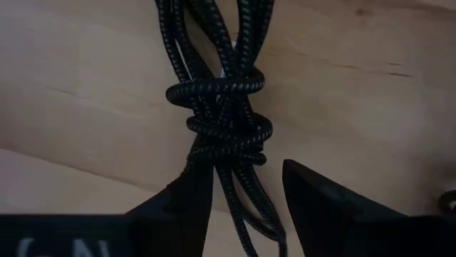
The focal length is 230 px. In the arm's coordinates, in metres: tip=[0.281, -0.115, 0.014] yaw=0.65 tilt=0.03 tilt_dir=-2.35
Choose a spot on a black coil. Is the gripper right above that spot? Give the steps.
Black coil: at (233, 130)
Going straight down, the gripper lands at: (250, 163)
Error right in the image ≈ -0.009 m
Error up in the image ≈ 0.018 m
Image right, in the arm's axes = (cos(yaw), sin(yaw)) = (cos(0.65), sin(0.65)) = (0.796, 0.605)
Image up, in the arm's axes = (-sin(yaw), cos(yaw)) = (-0.605, 0.796)
Move = error right × image right + error up × image up = -0.009 × (0.796, 0.605) + 0.018 × (-0.605, 0.796) = (-0.018, 0.009) m
Goal = tip + move = (0.281, -0.115) + (-0.018, 0.009) = (0.263, -0.106) m
Distance to move = √((-0.018)² + 0.009²) = 0.02012 m
Lined up (within 0.02 m)? 0.02012 ≥ 0.02, so no
